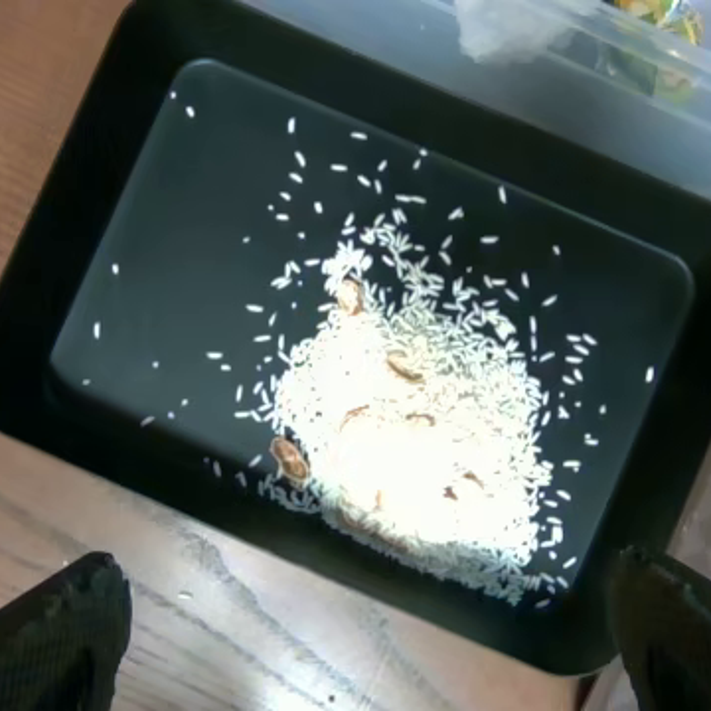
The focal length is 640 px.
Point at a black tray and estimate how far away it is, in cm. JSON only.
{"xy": [149, 208], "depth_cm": 28.3}
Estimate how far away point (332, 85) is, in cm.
26.8
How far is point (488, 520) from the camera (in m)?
0.275
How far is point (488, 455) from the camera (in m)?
0.275
